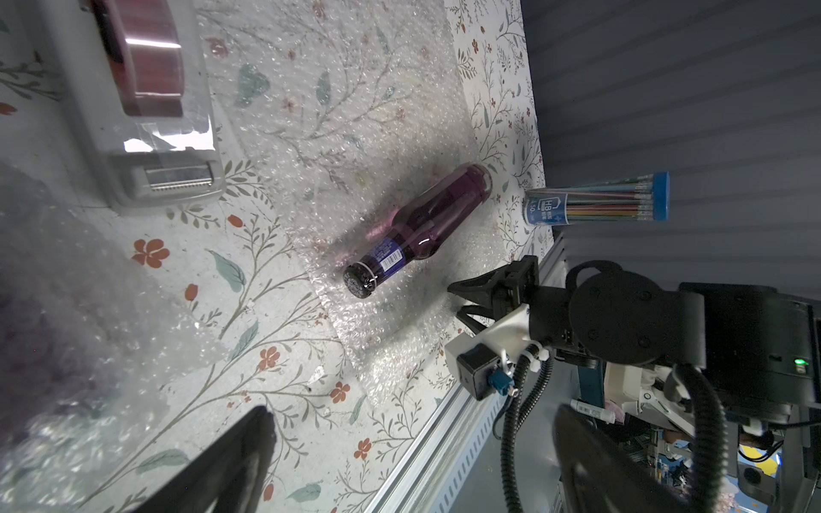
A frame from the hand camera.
Operator: How much further along its pointing direction must the tool tip go to reach the level of the dark purple wine bottle?
Robot: Something like 176 millimeters.
Operator: side-to-side offset of the dark purple wine bottle from fingertips
Robot: Should be 9 millimeters right.
